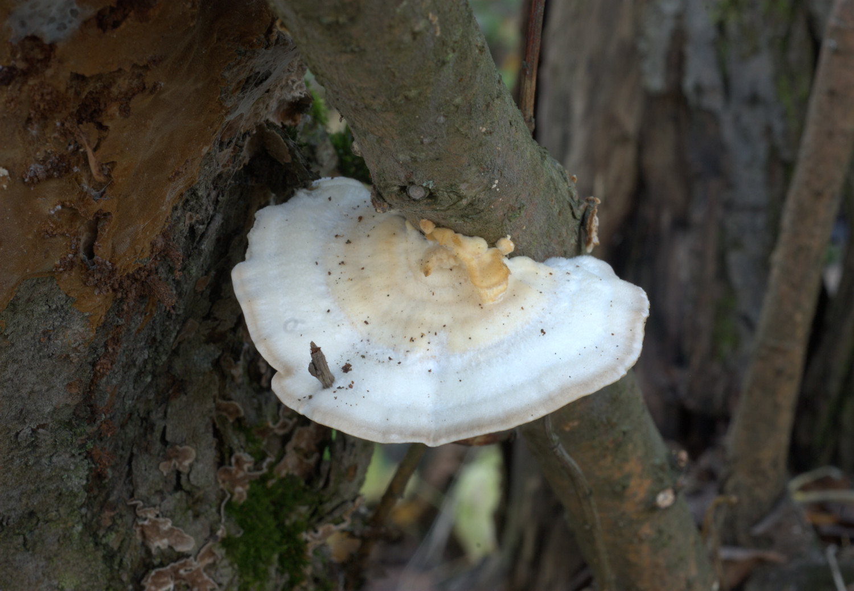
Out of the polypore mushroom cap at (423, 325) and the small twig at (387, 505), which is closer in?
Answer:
the polypore mushroom cap
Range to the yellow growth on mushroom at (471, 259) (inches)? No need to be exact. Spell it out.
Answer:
eight inches
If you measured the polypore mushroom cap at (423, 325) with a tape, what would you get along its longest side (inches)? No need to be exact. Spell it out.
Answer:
four inches
